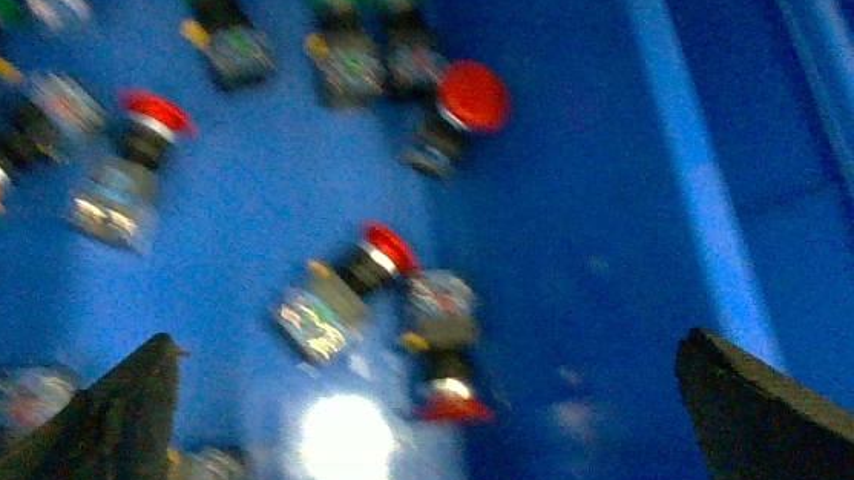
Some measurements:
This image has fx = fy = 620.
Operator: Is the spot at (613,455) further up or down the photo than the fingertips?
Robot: The spot at (613,455) is further down in the photo.
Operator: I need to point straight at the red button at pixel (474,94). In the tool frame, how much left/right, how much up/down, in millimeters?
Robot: Shift 51 mm to the right and 38 mm down.
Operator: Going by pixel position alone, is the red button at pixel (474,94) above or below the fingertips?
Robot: The red button at pixel (474,94) appears above the fingertips in the photo.
